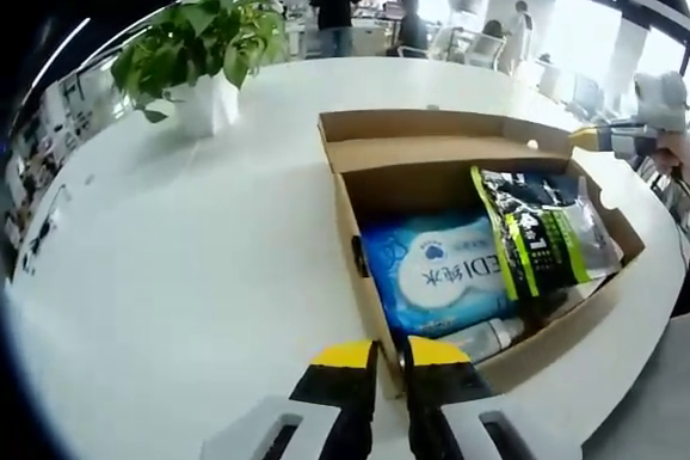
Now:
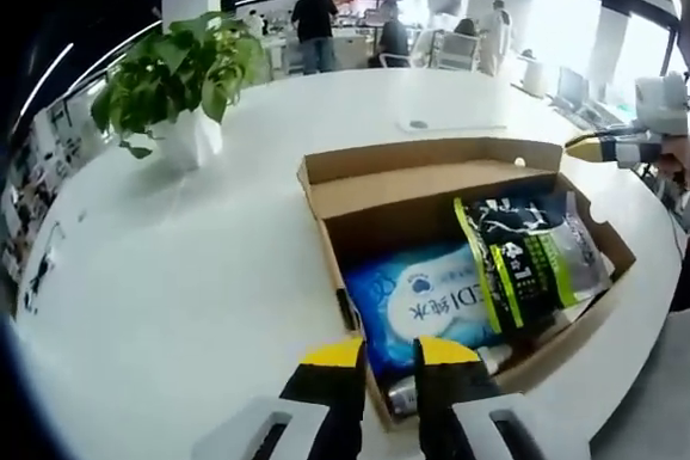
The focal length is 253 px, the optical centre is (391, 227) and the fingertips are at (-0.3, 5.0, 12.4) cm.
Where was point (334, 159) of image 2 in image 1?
[353, 118]
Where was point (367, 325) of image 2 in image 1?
[379, 287]
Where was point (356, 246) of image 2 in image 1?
[371, 208]
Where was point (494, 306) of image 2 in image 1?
[511, 272]
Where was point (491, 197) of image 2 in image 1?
[506, 171]
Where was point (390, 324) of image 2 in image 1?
[401, 289]
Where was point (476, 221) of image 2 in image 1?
[493, 190]
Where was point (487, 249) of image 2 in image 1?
[503, 217]
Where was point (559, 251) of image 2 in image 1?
[572, 228]
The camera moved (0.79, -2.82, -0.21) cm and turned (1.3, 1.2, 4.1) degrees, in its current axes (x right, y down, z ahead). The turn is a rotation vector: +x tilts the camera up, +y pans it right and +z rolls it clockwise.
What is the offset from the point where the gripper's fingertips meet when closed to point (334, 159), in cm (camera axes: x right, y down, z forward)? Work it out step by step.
Match in image 1: (353, 118)
Lens distortion: too large to triangulate
Estimated depth ~ 32.1 cm
Right of the camera ~ -7.5 cm
Down from the camera ~ -9.0 cm
From the fingertips = (right, down, depth) - fingertips = (-7.5, -9.0, 32.1) - (-0.3, 5.0, 12.4) = (-7.2, -14.0, 19.7) cm
Between the fingers? no
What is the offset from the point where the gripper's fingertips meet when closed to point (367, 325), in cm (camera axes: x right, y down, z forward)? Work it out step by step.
Match in image 1: (379, 287)
Lens distortion: too large to triangulate
Estimated depth ~ 18.7 cm
Right of the camera ~ -1.9 cm
Down from the camera ~ 7.7 cm
From the fingertips = (right, down, depth) - fingertips = (-1.9, 7.7, 18.7) - (-0.3, 5.0, 12.4) = (-1.6, 2.7, 6.3) cm
Between the fingers? no
